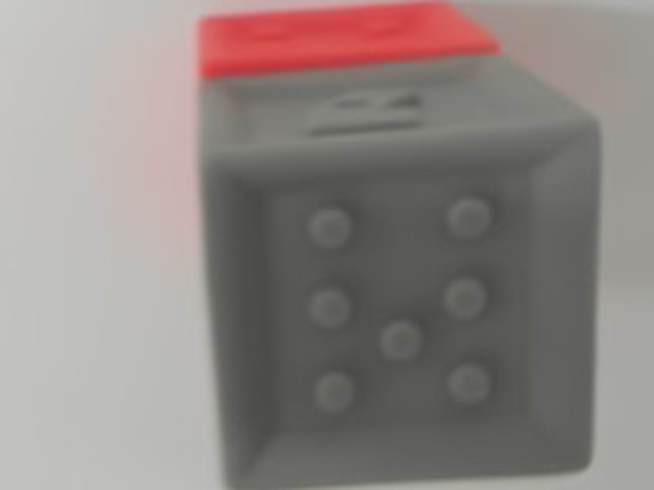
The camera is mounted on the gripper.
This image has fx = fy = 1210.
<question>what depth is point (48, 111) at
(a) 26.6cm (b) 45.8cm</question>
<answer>a</answer>
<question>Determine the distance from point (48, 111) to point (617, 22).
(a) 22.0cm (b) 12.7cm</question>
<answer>b</answer>
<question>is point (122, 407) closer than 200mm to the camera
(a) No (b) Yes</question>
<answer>a</answer>
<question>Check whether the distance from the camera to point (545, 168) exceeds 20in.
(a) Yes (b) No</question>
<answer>b</answer>
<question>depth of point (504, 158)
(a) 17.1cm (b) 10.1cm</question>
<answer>a</answer>
